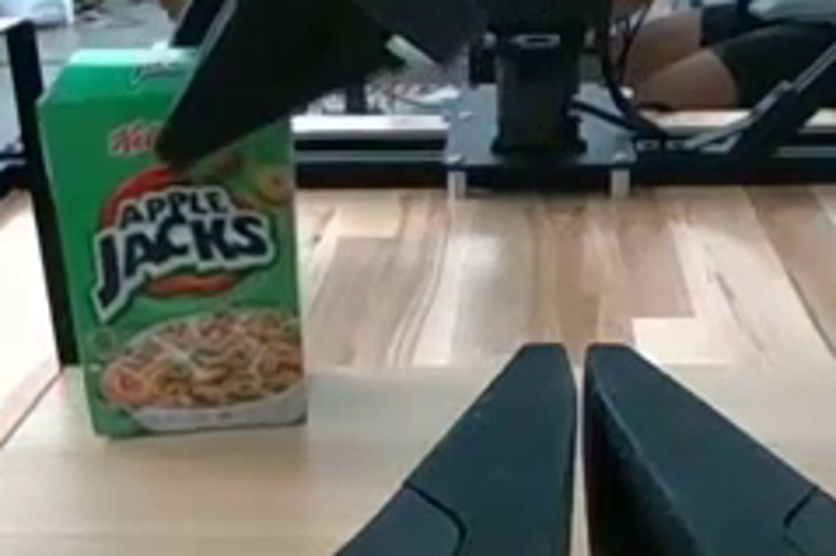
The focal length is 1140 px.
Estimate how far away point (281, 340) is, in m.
0.39
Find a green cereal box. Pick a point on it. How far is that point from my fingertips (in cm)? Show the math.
Where the fingertips would meet: at (588, 401), depth ≈ 11.0 cm
Green cereal box: at (176, 232), depth ≈ 37.9 cm
Ahead = object depth - fingertip depth = 37.9 - 11.0 = 26.9 cm
Right of the fingertips ≈ -11.3 cm
Down from the fingertips ≈ -0.9 cm
Distance = √(ahead² + right² + down²) = √(26.9² + (-11.3)² + (-0.9)²) = 29.2 cm
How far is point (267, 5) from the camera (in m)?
0.32
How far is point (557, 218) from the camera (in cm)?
71.6
